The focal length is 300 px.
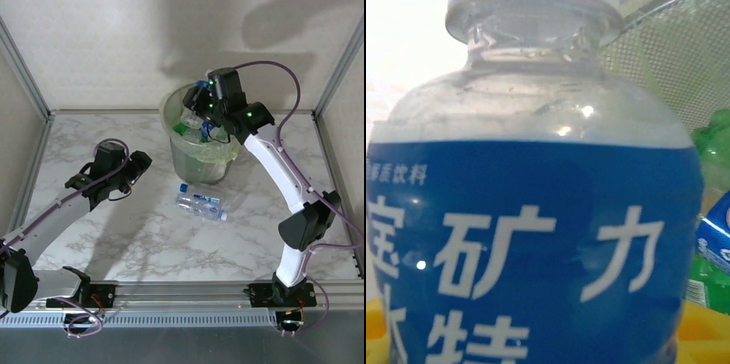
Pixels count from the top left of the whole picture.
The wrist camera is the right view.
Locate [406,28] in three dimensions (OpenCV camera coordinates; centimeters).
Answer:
(-17.8, -19.2, 36.4)

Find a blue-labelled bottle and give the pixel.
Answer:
[532,250]

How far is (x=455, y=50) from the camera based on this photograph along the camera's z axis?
400mm

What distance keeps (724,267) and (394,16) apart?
41.5 centimetres

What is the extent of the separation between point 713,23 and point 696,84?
51 mm

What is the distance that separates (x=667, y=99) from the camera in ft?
0.771

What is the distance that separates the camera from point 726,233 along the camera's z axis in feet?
0.568

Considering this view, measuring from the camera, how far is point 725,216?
0.580ft

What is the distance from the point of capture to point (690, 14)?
0.172m

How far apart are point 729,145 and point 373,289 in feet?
2.375

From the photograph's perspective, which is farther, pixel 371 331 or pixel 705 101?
pixel 705 101

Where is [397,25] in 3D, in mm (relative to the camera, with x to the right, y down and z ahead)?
(-187, -195, 359)

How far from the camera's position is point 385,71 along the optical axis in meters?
0.426

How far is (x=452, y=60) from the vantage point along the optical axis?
41.8 centimetres

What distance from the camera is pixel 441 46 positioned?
39.3 centimetres

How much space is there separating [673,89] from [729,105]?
0.049 m

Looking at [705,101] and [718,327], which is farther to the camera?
[705,101]

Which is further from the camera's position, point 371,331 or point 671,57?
point 671,57
